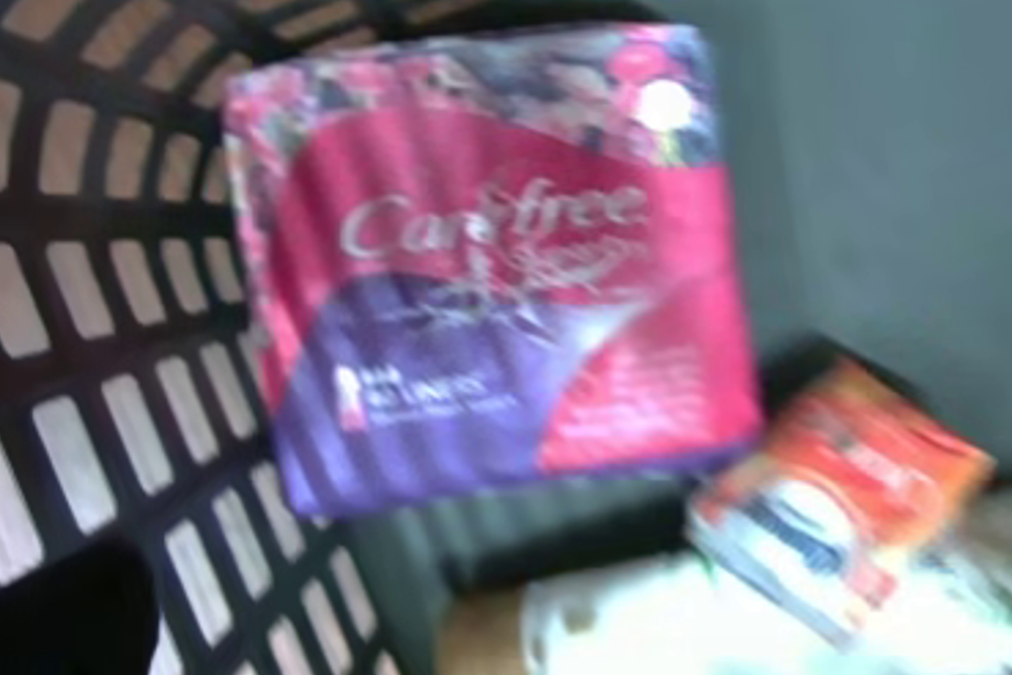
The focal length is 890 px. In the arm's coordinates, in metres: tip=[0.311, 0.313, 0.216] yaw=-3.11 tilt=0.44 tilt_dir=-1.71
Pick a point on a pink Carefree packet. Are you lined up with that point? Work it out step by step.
Pink Carefree packet: at (508, 248)
Spot straight below the gripper: (562, 394)
Gap right in the image ≈ -0.015 m
Gap up in the image ≈ 0.037 m
Image right, in the arm's axes = (cos(yaw), sin(yaw)) = (cos(-3.11), sin(-3.11)) = (-1.000, -0.032)
Image up, in the arm's axes = (-sin(yaw), cos(yaw)) = (0.032, -1.000)
Move = gap right × image right + gap up × image up = -0.015 × (-1.000, -0.032) + 0.037 × (0.032, -1.000) = (0.016, -0.037) m
Target = tip + move = (0.311, 0.313) + (0.016, -0.037) = (0.327, 0.276) m
Length of the move = √(0.016² + (-0.037)²) = 0.040 m
Lined up (within 0.02 m)? 0.040 ≥ 0.02, so no
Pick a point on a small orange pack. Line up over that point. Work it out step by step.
Small orange pack: at (840, 498)
Spot straight below the gripper: (562, 394)
Gap right in the image ≈ 0.078 m
Gap up in the image ≈ -0.031 m
Image right, in the arm's axes = (cos(yaw), sin(yaw)) = (cos(-3.11), sin(-3.11)) = (-1.000, -0.032)
Image up, in the arm's axes = (-sin(yaw), cos(yaw)) = (0.032, -1.000)
Move = gap right × image right + gap up × image up = 0.078 × (-1.000, -0.032) + (-0.031) × (0.032, -1.000) = (-0.079, 0.029) m
Target = tip + move = (0.311, 0.313) + (-0.079, 0.029) = (0.232, 0.342) m
Length of the move = √((-0.079)² + 0.029²) = 0.084 m
Lined up before the move (within 0.02 m)? 0.084 ≥ 0.02, so no
